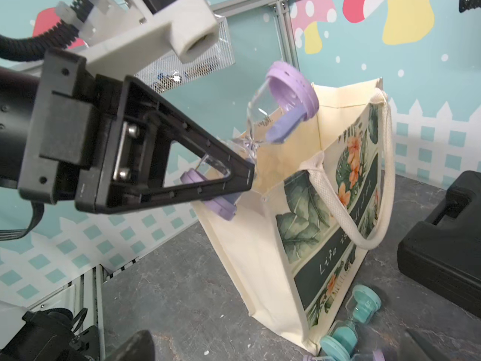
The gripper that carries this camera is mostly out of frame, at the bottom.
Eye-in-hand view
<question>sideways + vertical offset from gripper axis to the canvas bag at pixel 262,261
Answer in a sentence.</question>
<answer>The sideways and vertical offset from the gripper's axis to the canvas bag at pixel 262,261 is 2 cm left and 9 cm down.</answer>
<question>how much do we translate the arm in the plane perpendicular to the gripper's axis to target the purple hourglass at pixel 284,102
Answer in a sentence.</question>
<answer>Move the gripper 0 cm right and 7 cm up.</answer>
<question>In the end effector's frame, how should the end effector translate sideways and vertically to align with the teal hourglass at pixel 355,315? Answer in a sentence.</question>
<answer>To center the teal hourglass at pixel 355,315 on the tool axis, the gripper moves 11 cm right and 22 cm down.</answer>
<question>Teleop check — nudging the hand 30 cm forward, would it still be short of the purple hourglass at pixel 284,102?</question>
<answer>Nope</answer>
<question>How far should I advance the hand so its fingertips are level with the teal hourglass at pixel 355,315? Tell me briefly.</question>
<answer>Close to 21 cm.</answer>
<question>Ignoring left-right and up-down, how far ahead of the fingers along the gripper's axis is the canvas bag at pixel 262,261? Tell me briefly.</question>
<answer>About 17 cm, forward only.</answer>
